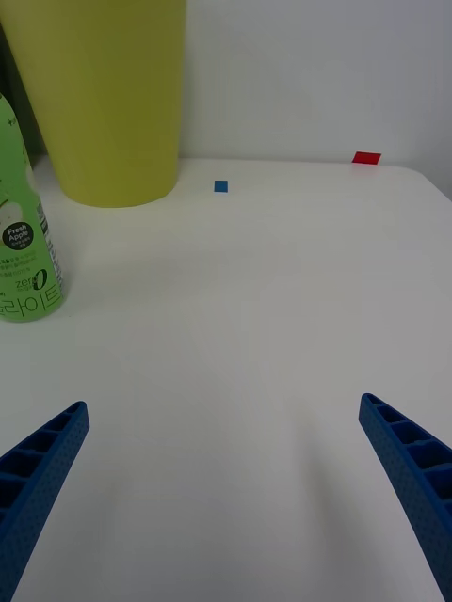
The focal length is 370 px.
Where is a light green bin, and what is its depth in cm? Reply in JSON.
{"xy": [104, 94], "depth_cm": 37.0}
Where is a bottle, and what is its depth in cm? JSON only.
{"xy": [26, 246], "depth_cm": 26.8}
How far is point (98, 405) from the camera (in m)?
0.25
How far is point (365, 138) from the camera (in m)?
0.59
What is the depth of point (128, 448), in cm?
23.0
